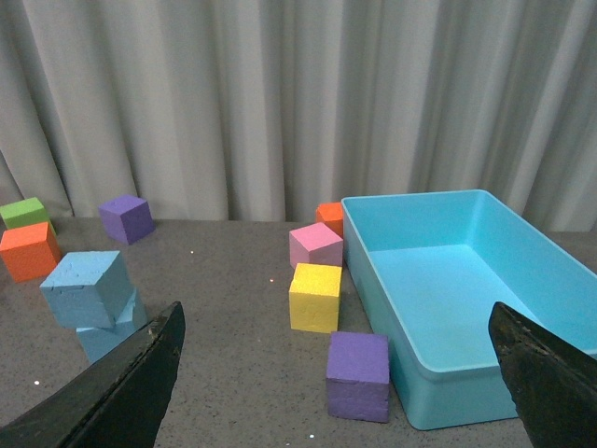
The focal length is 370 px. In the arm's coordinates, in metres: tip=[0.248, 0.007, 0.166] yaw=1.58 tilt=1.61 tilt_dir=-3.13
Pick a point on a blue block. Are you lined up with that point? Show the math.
Blue block: at (88, 289)
Going straight down, the gripper lands: below the picture
Gap right in the picture ≈ -0.220 m
Gap up in the picture ≈ 0.212 m
Picture right, in the arm's axes = (cos(yaw), sin(yaw)) = (cos(1.58), sin(1.58)) = (-0.009, 1.000)
Picture up, in the arm's axes = (-sin(yaw), cos(yaw)) = (-1.000, -0.009)
Move = gap right × picture right + gap up × picture up = -0.220 × (-0.009, 1.000) + 0.212 × (-1.000, -0.009) = (-0.210, -0.222) m
Target = tip + move = (0.248, 0.007) + (-0.210, -0.222) = (0.038, -0.215) m
Length of the move = √((-0.210)² + (-0.222)²) = 0.306 m
Lined up (within 0.02 m)? 0.306 ≥ 0.02, so no
